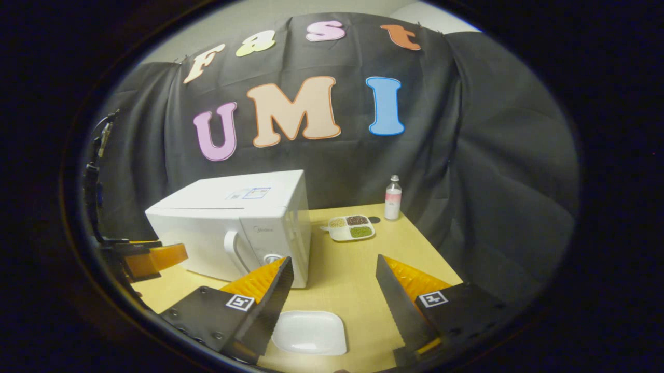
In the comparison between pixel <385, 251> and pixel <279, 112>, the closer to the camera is pixel <385, 251>.
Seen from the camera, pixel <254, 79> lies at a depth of 50.0 cm.
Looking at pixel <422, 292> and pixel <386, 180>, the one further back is pixel <386, 180>.
